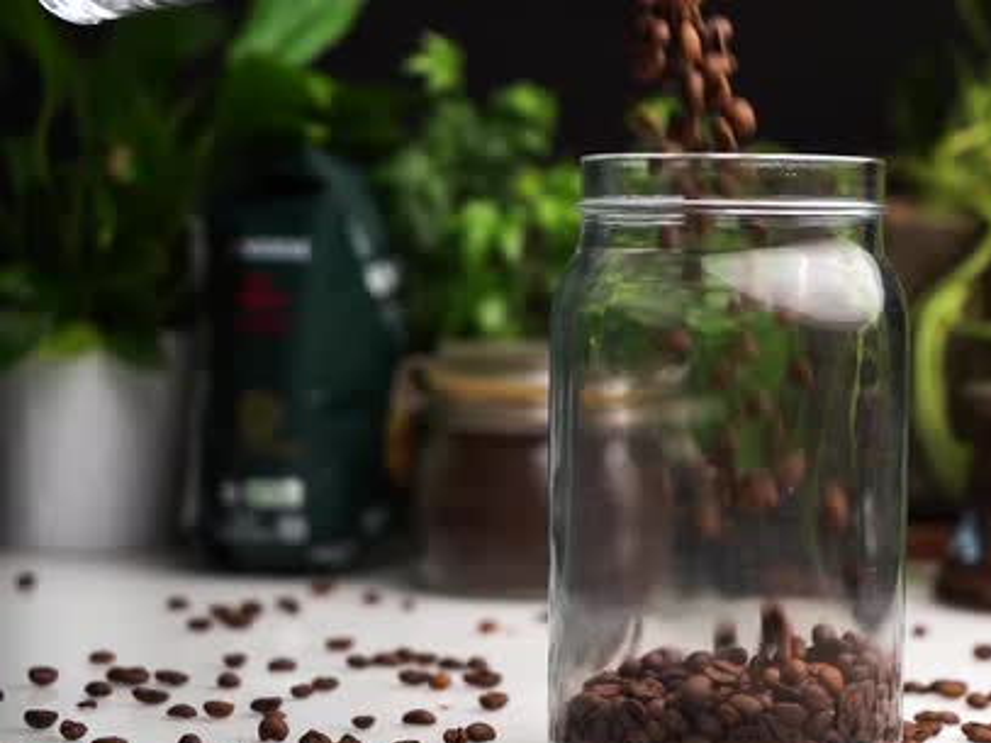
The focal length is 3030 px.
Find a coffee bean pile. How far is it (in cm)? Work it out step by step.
Location: (741, 710)
Edge pixels: (556, 724), (897, 695)
Size in the image = √((897 − 556)² + (724 − 695)²) = 342 px
Physical size ≈ 9.4 cm
Depth = focal length × physical size / size in the image = 3030 × 9.4 / 342 = 83.3 cm
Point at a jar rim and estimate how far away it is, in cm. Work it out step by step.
Location: (734, 183)
Edge pixels: (585, 181), (882, 183)
Size in the image = √((882 − 585)² + (183 − 181)²) = 297 px
Physical size ≈ 8.1 cm
Depth = focal length × physical size / size in the image = 3030 × 8.1 / 297 = 82.6 cm
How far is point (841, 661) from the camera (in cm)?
84.4
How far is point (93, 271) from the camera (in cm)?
120.7
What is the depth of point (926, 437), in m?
1.22
